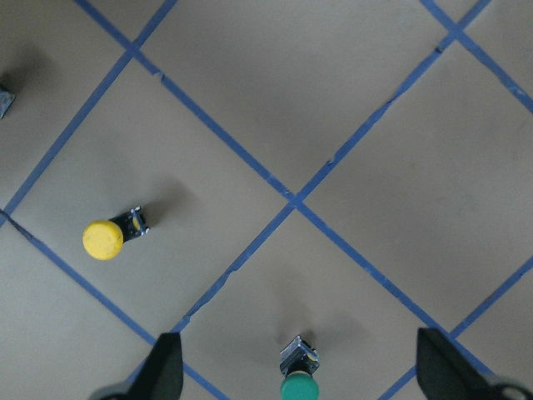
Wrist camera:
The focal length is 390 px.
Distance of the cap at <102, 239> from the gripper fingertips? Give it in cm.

roughly 26.7 centimeters

